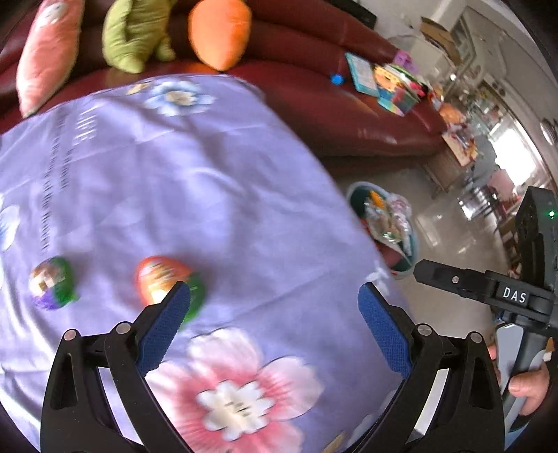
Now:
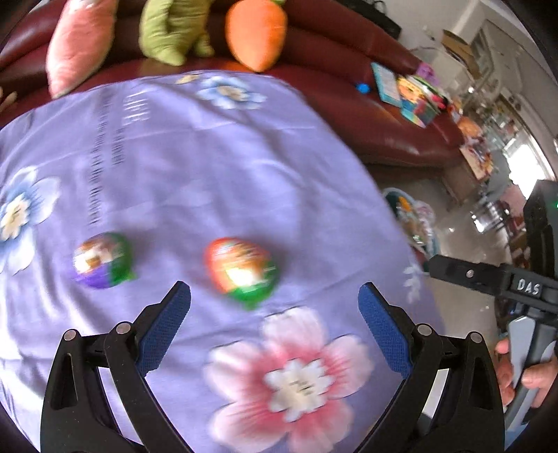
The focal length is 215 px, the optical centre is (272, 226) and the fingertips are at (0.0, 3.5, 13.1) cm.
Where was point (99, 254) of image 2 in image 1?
[44, 279]
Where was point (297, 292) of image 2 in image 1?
[226, 312]
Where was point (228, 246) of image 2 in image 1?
[150, 267]
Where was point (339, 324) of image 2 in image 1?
[276, 344]
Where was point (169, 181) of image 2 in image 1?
[106, 201]
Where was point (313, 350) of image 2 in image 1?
[247, 372]
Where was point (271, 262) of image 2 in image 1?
[190, 282]
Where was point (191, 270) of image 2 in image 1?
[122, 292]
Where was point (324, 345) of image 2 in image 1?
[260, 367]
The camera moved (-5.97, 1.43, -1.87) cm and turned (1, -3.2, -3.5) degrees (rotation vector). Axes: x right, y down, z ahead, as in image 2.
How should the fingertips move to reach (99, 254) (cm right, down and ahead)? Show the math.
In image 1: (44, 279)
Lens distortion: too large to triangulate
Depth by eye ≈ 13.2 cm
Right of the camera ≈ -14.2 cm
Down from the camera ≈ 2.3 cm
Offset = (right, down, depth) − fingertips = (-14.2, 2.3, 13.2) − (0.0, 3.5, 13.1) = (-14.2, -1.2, 0.1) cm
Between the fingers? no
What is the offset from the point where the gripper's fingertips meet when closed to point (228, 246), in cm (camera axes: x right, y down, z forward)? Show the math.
In image 1: (150, 267)
Lens distortion: too large to triangulate
Depth by eye ≈ 18.4 cm
Right of the camera = (x − centre x) × depth ÷ focal length = (228 − 272) × 18.4 ÷ 215 = -3.8 cm
Down from the camera = (y − centre y) × depth ÷ focal length = (246 − 226) × 18.4 ÷ 215 = 1.7 cm
Offset = (right, down, depth) − fingertips = (-3.8, 1.7, 18.4) − (0.0, 3.5, 13.1) = (-3.8, -1.8, 5.3) cm
Between the fingers? no
